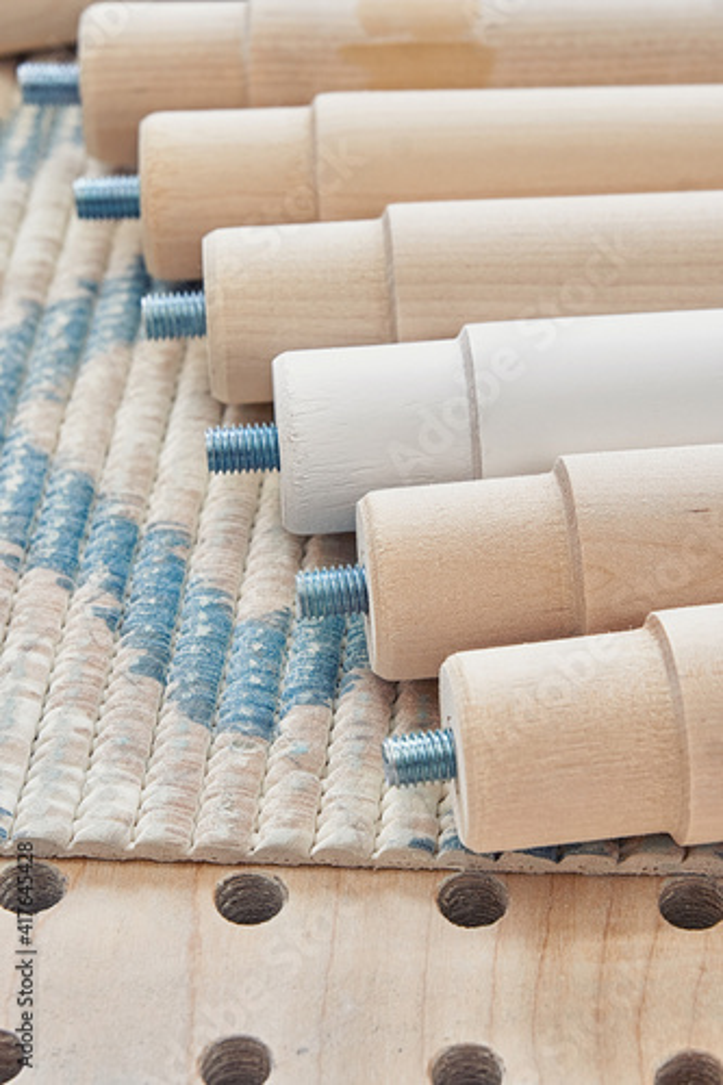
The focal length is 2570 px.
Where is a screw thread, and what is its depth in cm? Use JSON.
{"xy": [333, 591], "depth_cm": 49.4}
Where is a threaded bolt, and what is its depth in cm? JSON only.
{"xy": [242, 448], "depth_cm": 53.2}
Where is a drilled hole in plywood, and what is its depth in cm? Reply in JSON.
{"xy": [250, 899], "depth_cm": 48.0}
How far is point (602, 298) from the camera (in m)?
0.55
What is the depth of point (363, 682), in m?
0.51
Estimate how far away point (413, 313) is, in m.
0.55
